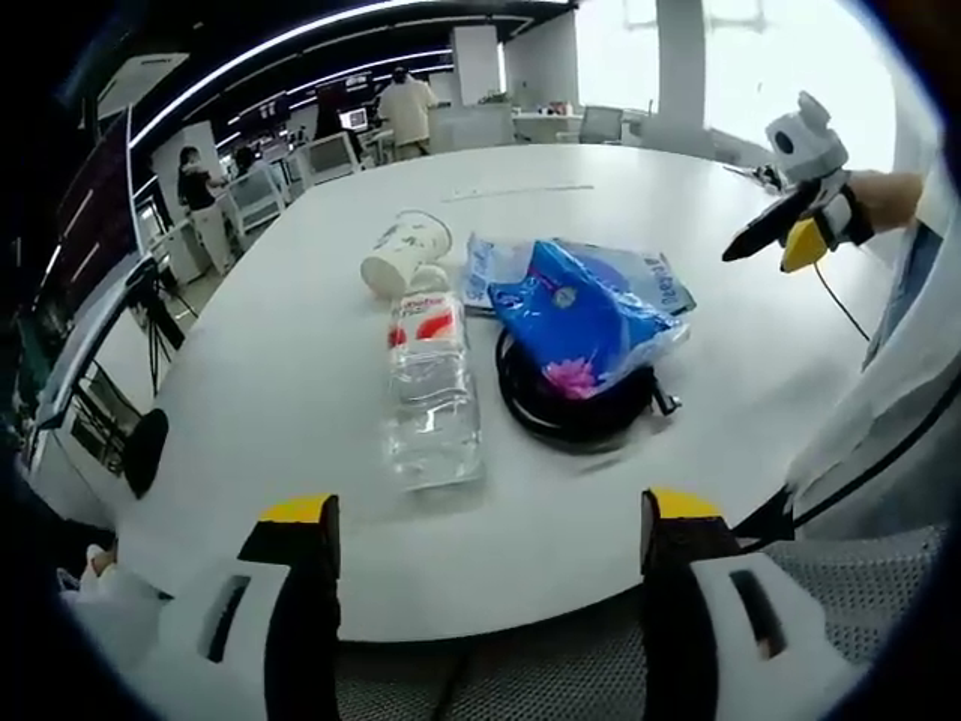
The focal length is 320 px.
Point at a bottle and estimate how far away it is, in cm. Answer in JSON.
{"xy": [436, 421], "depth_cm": 17.3}
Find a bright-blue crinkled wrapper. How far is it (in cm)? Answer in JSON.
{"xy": [589, 331], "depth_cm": 19.8}
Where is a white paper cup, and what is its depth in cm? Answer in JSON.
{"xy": [418, 239], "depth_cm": 28.5}
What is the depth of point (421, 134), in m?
2.193
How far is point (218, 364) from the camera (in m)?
0.268
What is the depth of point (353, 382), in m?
0.234
